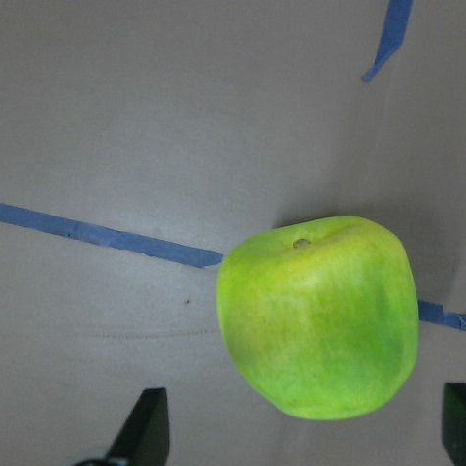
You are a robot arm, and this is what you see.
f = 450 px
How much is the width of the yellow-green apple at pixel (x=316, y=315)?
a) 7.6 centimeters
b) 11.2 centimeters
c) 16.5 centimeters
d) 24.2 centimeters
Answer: a
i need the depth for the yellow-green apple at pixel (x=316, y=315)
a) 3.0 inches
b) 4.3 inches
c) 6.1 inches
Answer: c
